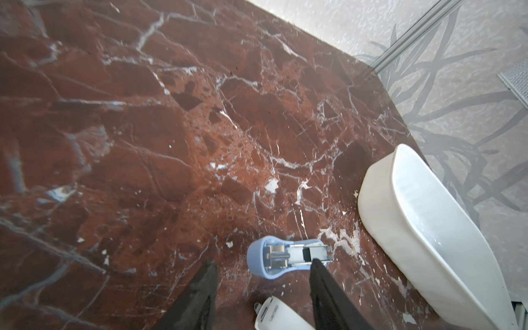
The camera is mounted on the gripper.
(1) If the camera had to dodge the white oval plastic tub at <451, 253>, which way should it dodge, right or left?
Solution: Left
(2) To set a sponge in the opposite half of the image from the part of the white oval plastic tub at <451, 253>, should the robot put it in the right or left half?
Solution: Left
